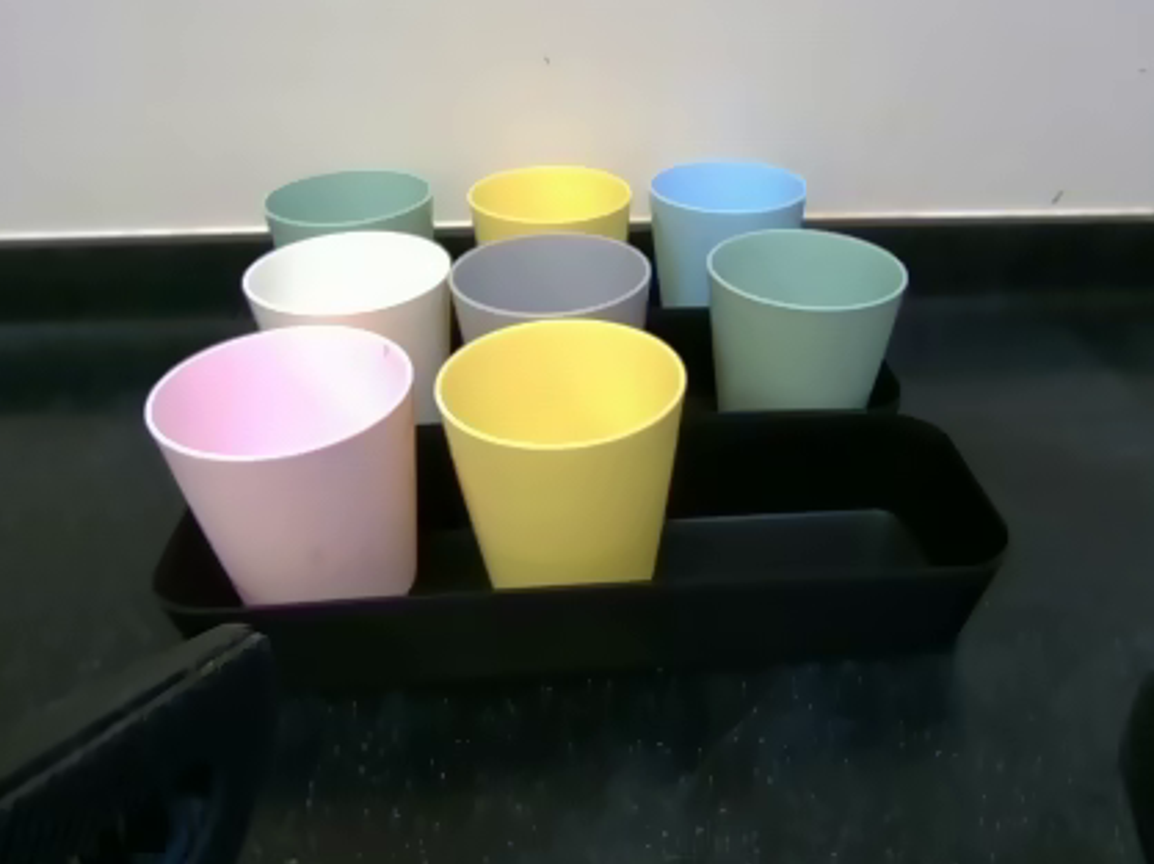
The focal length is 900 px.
Q1. An instruction says 'move ___ from the pink cup at (277, 412) to reach the yellow cup at (559, 393)' in the camera's view. Which word would make it wrong, right or left?
A1. left

Q2. For the slowest grab of the pink cup at (277, 412), should the gripper parked at the left or right edge of the picture be used?
A2. right

